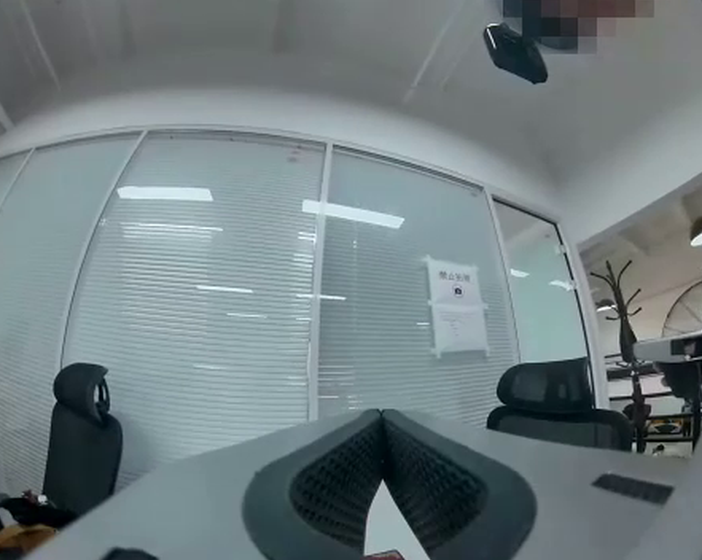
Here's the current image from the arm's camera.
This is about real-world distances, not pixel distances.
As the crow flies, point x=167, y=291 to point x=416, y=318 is 101.3cm.
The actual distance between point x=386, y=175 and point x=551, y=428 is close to 134.1cm.
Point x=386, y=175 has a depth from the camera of 127.2cm.
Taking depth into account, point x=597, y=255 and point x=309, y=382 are 265.3cm apart.
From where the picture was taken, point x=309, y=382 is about 81.6cm away.
